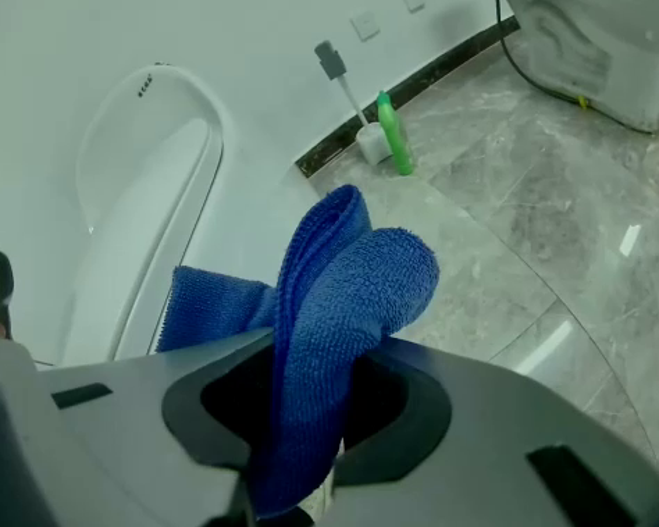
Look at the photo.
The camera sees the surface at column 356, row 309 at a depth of 8.5 centimetres.
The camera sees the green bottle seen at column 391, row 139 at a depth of 46.6 centimetres.
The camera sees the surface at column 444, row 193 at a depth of 47.8 centimetres.
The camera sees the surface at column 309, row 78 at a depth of 53.4 centimetres.
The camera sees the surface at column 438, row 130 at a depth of 55.6 centimetres.
